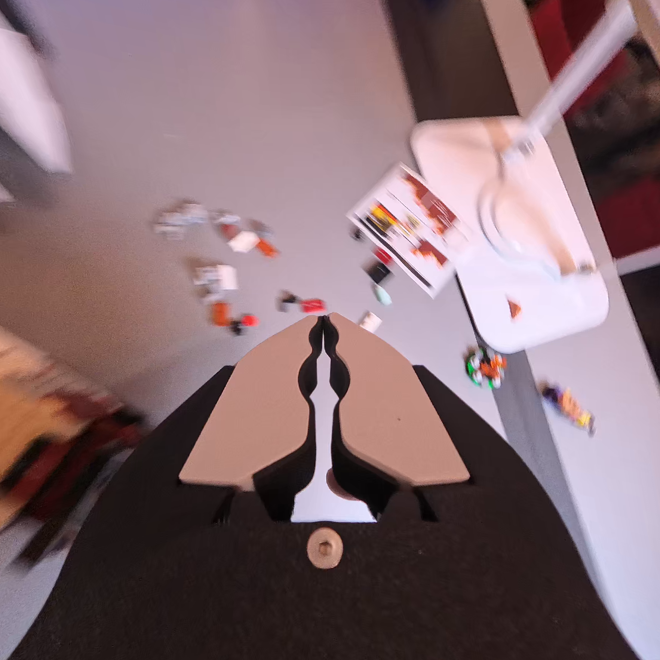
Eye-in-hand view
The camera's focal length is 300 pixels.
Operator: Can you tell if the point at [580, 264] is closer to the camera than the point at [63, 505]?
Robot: No.
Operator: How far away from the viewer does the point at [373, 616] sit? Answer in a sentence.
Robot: Seen from the camera, the point at [373, 616] lies at a depth of 4.1 cm.
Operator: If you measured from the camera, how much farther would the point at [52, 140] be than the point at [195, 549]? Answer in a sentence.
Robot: The front-to-back separation from the point at [195, 549] back to the point at [52, 140] is 10.7 cm.
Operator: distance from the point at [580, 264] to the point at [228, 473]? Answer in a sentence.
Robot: Between the point at [580, 264] and the point at [228, 473], the distance is 37.9 cm.
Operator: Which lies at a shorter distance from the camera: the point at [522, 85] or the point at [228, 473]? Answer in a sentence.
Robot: Of the point at [522, 85] and the point at [228, 473], the one in front from the camera's view is the point at [228, 473].
